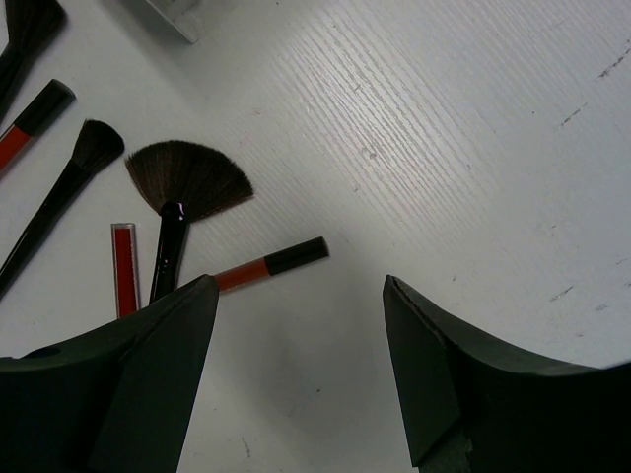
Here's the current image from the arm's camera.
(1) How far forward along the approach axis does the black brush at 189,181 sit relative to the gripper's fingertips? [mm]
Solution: 98 mm
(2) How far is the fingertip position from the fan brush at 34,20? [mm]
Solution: 242 mm
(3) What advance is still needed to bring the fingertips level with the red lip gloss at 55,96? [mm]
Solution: 139 mm
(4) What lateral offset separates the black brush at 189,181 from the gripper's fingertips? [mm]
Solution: left by 73 mm
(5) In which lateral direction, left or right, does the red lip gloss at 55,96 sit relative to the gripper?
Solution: left
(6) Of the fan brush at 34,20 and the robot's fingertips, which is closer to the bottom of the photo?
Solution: the robot's fingertips
